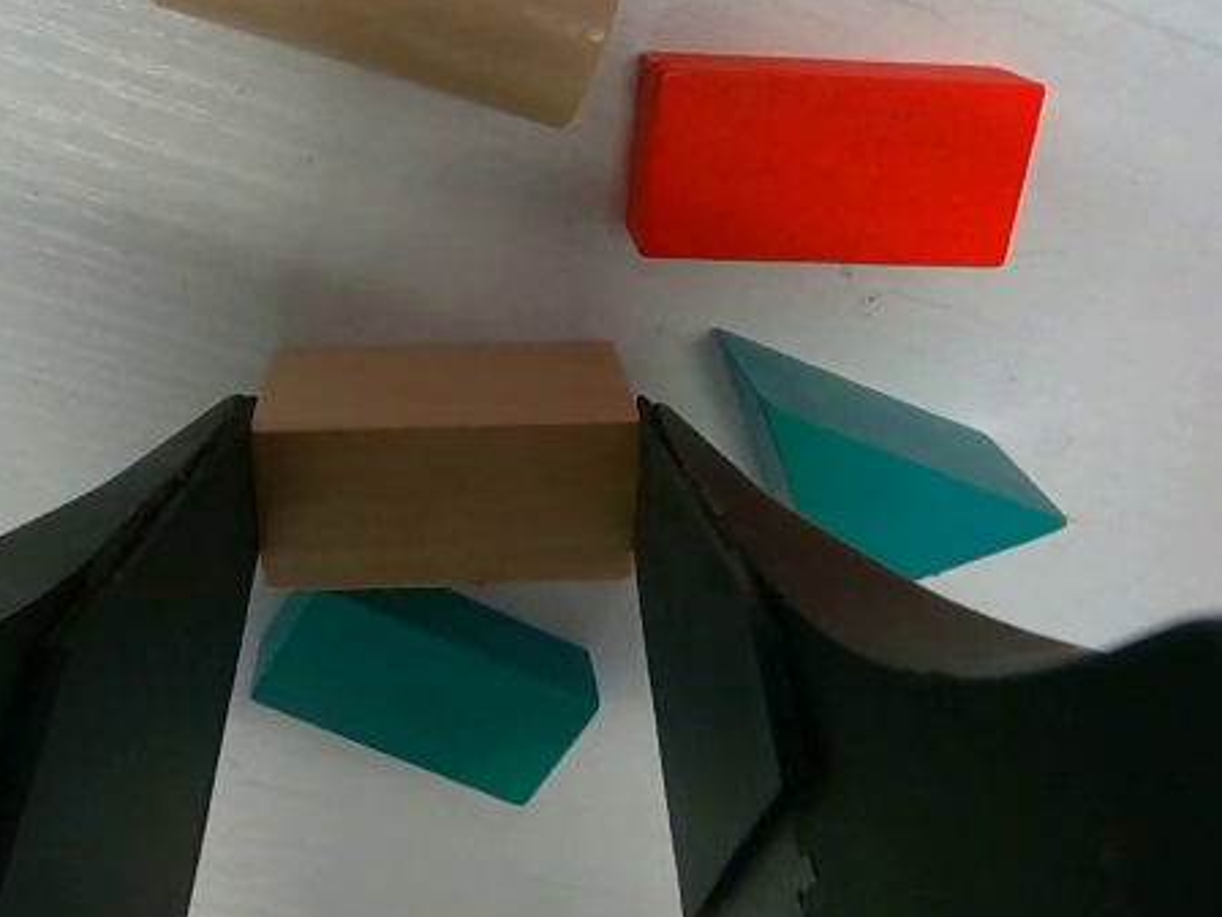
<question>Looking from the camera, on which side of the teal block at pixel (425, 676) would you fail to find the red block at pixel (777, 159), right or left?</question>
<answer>left</answer>
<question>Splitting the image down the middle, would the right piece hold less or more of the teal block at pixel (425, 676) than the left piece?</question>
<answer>less</answer>
